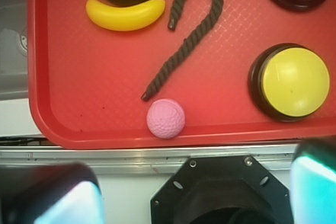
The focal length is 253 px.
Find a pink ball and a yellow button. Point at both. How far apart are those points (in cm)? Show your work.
Pink ball: at (166, 117), depth ≈ 25.7 cm
Yellow button: at (295, 81), depth ≈ 25.9 cm
Gap in the image plane ≈ 13.9 cm
Depth gap = 25.9 − 25.7 = 0.2 cm
Total distance = √(gap in the image plane² + depth gap²) = √(13.9² + 0.2²) = 13.9 cm
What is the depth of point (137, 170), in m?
0.28
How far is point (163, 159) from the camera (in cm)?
28.1
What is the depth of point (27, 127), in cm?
28.5
